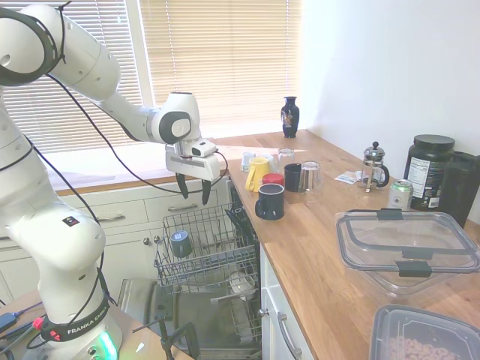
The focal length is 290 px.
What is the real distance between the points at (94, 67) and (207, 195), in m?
0.498
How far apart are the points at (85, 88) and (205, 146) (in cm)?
36.0
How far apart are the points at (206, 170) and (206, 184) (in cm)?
5.9
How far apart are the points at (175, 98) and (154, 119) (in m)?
0.090
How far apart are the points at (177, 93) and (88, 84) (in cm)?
27.4
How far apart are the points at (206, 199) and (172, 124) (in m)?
0.292
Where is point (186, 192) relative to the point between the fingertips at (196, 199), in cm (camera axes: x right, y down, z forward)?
-3.5, -2.2, 1.4
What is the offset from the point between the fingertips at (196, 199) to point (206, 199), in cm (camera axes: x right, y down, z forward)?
3.9, 0.0, -3.1
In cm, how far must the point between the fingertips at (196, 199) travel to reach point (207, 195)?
5.8
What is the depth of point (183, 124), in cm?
78.7
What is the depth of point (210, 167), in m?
0.860
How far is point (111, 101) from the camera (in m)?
0.719
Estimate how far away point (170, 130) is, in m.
0.756
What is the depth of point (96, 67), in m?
0.558
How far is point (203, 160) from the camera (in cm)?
86.1
